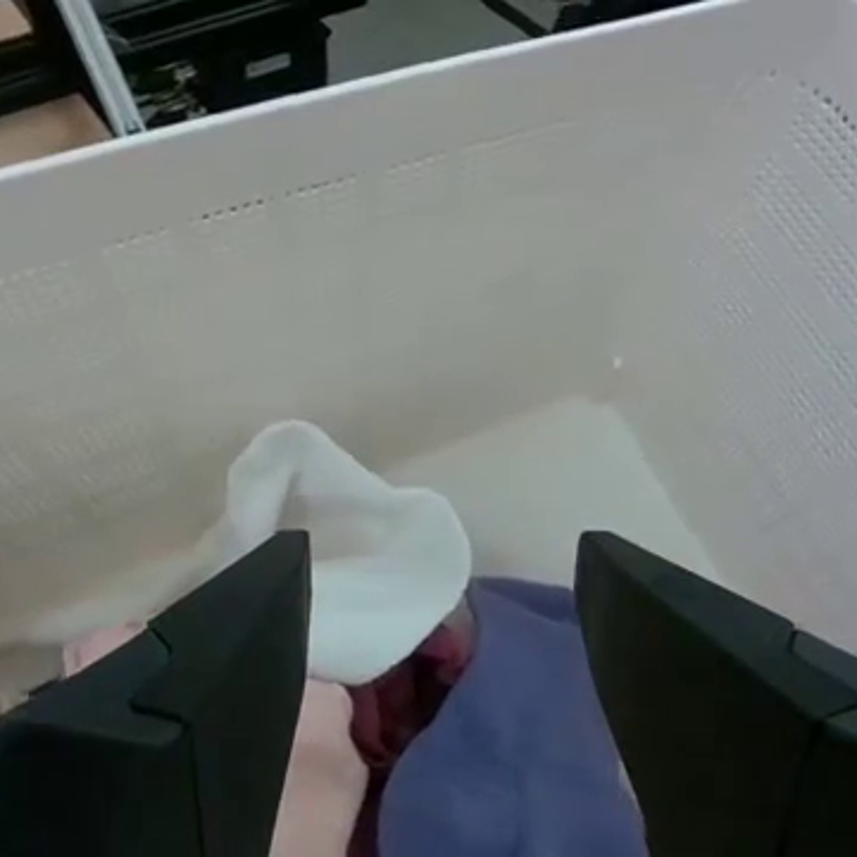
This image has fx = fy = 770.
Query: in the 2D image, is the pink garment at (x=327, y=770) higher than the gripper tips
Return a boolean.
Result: False
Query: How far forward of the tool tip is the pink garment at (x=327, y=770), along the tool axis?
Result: 6.5 centimetres
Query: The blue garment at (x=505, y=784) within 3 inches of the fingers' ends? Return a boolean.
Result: False
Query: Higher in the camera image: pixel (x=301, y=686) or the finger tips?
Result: The finger tips
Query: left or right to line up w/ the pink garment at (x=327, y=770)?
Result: Left
